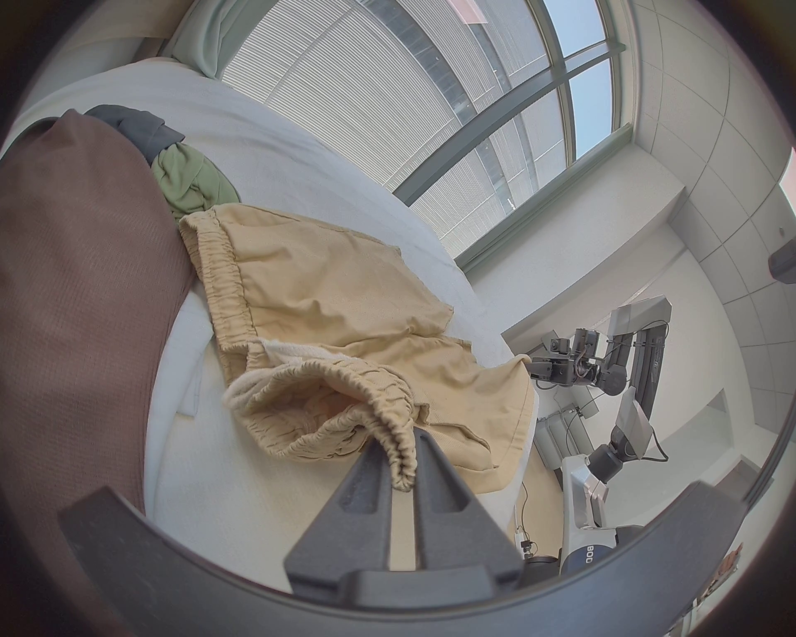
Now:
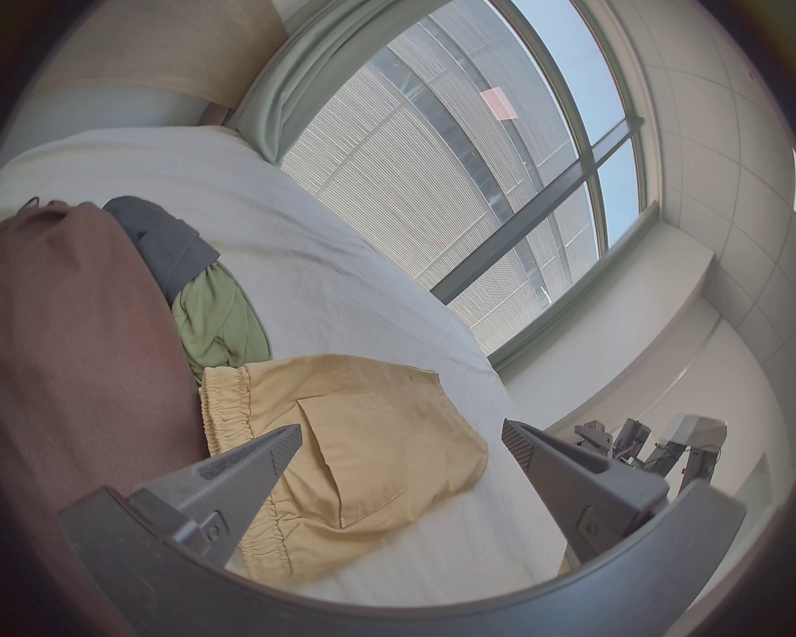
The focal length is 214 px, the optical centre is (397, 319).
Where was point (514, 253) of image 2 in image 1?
[479, 160]
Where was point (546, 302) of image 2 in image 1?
[509, 208]
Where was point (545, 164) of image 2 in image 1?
[517, 73]
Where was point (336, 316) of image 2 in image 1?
[297, 191]
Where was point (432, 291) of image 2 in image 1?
[393, 193]
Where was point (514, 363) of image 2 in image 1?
[478, 266]
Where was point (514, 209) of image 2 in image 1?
[479, 112]
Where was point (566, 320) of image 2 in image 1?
[529, 226]
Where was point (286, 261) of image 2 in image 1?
[243, 148]
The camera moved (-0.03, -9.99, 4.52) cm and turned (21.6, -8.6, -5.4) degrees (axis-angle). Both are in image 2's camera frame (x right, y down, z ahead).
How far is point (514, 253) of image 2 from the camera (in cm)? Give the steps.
In image 1: (479, 160)
Lens distortion: too large to triangulate
Estimated depth ≈ 142.4 cm
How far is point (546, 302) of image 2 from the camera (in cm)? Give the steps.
In image 1: (509, 208)
Lens distortion: too large to triangulate
Estimated depth ≈ 180.4 cm
